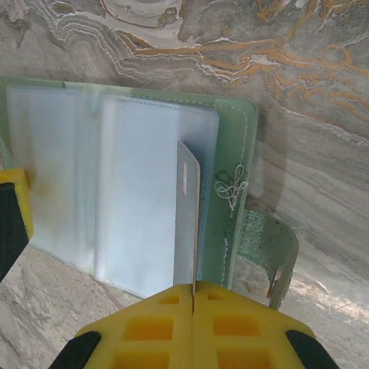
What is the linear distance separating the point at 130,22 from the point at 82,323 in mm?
173

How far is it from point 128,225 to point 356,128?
101 millimetres

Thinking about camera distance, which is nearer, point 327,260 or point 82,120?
point 327,260

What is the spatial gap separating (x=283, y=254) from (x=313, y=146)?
42 millimetres

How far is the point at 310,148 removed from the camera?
106 mm

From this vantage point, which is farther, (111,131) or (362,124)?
(111,131)

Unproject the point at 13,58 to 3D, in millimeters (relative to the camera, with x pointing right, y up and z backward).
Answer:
(-102, 76, -180)

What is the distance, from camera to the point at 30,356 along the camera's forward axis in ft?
0.74

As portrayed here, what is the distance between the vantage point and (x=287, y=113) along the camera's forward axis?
0.356 ft

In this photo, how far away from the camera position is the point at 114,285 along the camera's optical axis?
0.15 meters

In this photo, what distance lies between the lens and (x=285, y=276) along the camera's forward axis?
11.5 centimetres

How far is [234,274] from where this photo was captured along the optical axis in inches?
5.06

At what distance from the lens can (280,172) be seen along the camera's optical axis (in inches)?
4.45

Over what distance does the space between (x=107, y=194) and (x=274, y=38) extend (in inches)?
3.82

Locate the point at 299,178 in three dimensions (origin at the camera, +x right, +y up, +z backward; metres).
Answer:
(0.042, 0.002, -0.110)

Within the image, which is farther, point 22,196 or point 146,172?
point 22,196

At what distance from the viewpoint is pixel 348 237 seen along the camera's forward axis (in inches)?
4.12
